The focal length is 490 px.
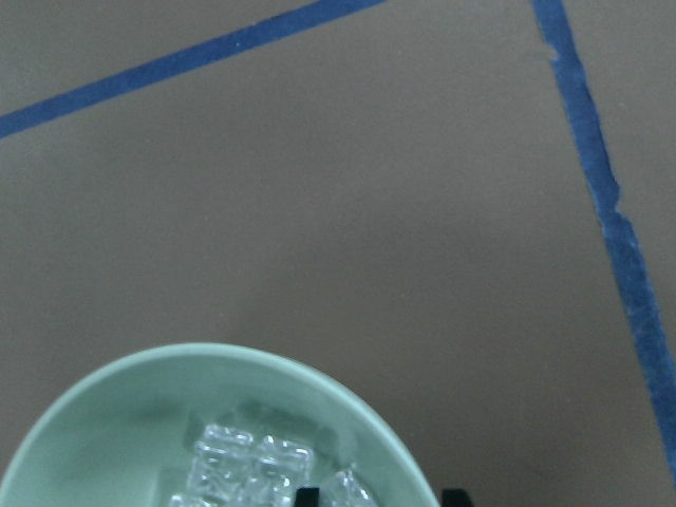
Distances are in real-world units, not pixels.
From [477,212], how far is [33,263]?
0.606 ft

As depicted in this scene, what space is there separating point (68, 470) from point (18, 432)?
71mm

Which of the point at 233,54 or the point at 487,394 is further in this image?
the point at 233,54

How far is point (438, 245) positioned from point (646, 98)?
0.277 ft

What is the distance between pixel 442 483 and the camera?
0.550 ft

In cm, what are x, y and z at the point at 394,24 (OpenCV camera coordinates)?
(2.1, -8.6, 18.4)

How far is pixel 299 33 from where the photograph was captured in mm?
192

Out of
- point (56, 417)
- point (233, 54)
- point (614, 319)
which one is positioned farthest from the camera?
point (233, 54)

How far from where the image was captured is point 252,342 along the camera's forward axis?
186 mm

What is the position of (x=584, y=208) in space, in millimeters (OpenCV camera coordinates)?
(83, -15, 165)

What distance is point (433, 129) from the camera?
0.178 meters

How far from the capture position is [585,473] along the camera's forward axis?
0.159 meters

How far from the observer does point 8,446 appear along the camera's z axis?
8.08 inches

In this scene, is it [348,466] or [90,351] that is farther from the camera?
[90,351]

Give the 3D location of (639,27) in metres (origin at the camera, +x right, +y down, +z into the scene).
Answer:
(0.102, -0.077, 0.166)

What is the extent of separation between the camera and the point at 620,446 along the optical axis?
0.516 feet

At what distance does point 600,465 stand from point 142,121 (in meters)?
0.212

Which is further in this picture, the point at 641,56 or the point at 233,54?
the point at 233,54

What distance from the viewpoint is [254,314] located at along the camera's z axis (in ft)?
0.612

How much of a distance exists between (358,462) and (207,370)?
64mm

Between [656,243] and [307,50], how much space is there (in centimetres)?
14.2

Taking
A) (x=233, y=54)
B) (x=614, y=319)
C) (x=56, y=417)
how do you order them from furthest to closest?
(x=233, y=54) > (x=614, y=319) > (x=56, y=417)

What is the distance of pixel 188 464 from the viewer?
0.584 ft
